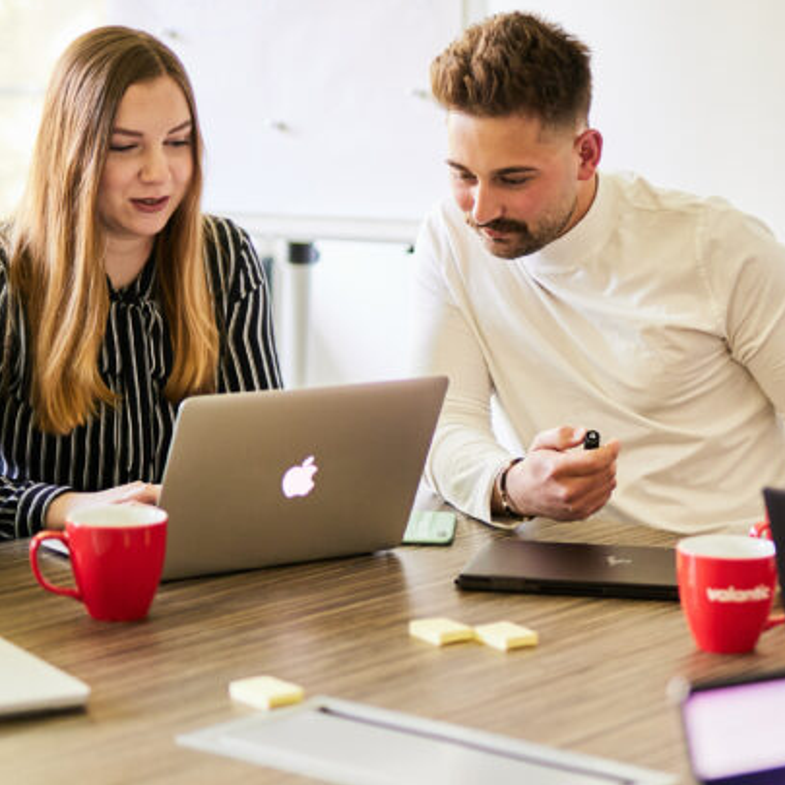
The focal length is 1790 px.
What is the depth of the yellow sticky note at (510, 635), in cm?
165.3
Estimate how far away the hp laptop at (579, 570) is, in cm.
188.2
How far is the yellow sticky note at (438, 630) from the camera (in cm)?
166.5
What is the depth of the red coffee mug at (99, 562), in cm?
169.0
